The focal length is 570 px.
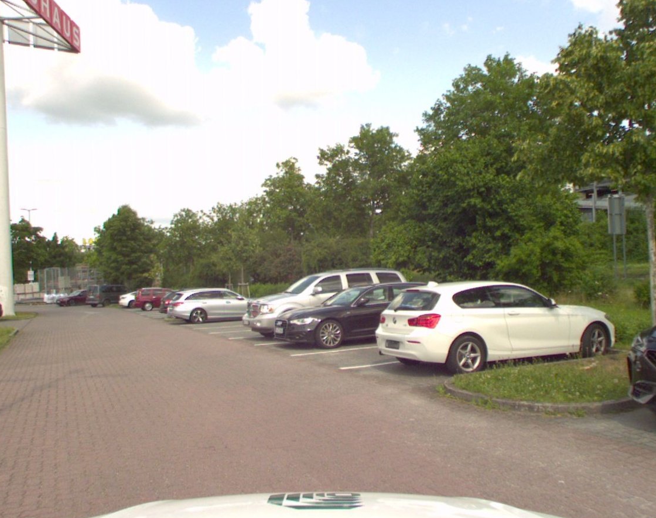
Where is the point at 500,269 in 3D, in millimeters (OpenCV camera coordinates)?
(5834, 372, 19591)

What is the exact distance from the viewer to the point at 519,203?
19.5 metres

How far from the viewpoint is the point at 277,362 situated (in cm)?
1131

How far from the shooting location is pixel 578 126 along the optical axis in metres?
7.99

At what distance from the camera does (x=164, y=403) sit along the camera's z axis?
7441 mm

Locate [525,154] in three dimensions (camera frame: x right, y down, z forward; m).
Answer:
(3.06, -1.61, 9.05)

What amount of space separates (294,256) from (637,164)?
30600 millimetres

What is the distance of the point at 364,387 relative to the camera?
818 cm

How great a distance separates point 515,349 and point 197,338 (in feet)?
34.3

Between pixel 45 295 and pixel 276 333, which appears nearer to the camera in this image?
pixel 276 333

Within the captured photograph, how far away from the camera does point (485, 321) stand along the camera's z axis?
29.4 feet

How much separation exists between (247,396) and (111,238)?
180 feet

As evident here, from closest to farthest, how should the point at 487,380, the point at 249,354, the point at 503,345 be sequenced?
the point at 487,380 < the point at 503,345 < the point at 249,354

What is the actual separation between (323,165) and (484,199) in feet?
77.8

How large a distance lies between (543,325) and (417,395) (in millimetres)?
3143

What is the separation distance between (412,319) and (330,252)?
2353 centimetres

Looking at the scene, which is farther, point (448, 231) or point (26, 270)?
point (26, 270)

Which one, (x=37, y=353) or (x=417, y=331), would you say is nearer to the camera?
(x=417, y=331)

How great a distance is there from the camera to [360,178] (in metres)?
42.9

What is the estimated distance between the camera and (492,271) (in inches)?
787

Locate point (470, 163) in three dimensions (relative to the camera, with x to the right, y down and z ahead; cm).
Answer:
(503, -337, 2065)

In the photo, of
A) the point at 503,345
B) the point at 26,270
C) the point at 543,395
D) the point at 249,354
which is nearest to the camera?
the point at 543,395

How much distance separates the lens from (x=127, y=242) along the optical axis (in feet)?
189
